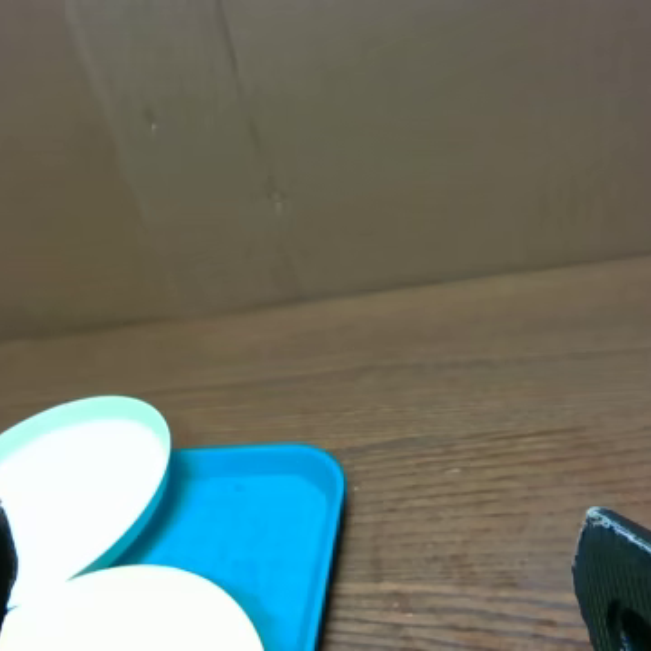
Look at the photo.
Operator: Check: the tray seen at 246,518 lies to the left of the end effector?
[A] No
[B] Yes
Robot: B
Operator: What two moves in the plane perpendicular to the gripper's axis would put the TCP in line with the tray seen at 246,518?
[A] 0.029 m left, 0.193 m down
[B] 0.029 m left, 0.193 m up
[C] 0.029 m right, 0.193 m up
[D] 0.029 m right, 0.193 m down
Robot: A
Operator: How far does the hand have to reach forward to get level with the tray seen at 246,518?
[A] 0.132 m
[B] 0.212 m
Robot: B
